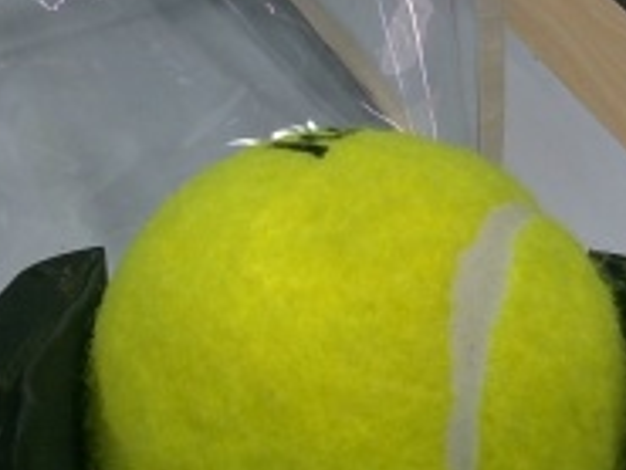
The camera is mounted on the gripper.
<question>Depth to the spot at pixel (106, 437), please. Measure in centimeters.</question>
<answer>7.9 cm</answer>
<question>how far the spot at pixel (353, 397) from the yellow tennis ball at pixel (363, 393)
Measure in centimeters.</question>
<answer>0.1 cm</answer>
<question>Distance of the yellow tennis ball at pixel (363, 393) from camera < 3 cm? Write 1 for yes and 0 for no.</question>
<answer>0</answer>
